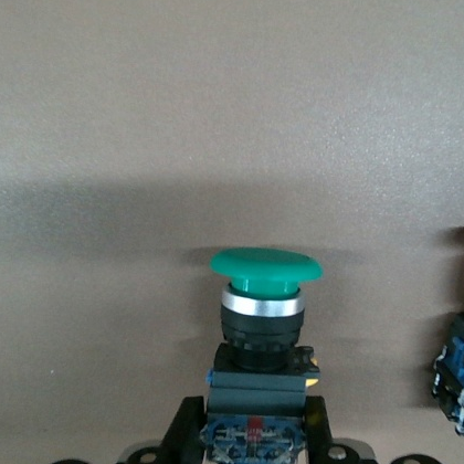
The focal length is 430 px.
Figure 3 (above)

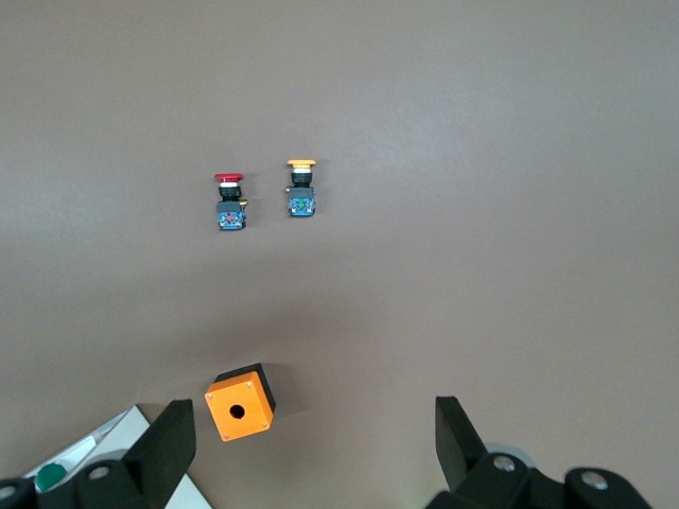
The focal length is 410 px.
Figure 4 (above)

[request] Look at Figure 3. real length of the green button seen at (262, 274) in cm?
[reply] I'd say 3.6 centimetres.
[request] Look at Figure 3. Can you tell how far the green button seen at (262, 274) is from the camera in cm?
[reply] Close to 13.9 centimetres.
